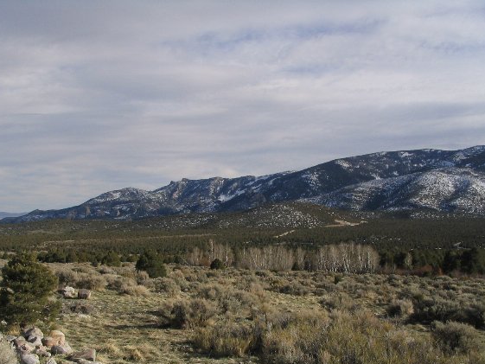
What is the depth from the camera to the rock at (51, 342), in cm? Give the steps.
Edge pixels: (41, 340), (58, 343)
Physical size across the line of sight ≈ 37.5 cm
Size in the image = sqrt((58 - 41)^2 + (343 - 340)^2) = 17 px
Focal length ≈ 420 px
Distance from the camera = focal length * physical size / size in the image = 420 * 37.5 / 17 = 926.5 cm
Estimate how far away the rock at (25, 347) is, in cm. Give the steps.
Edge pixels: (16, 349), (34, 347)
Physical size across the line of sight ≈ 37.3 cm
Size in the image = sqrt((34 - 16)^2 + (349 - 347)^2) = 18 px
Distance from the camera = focal length * physical size / size in the image = 420 * 37.3 / 18 = 870.3 cm
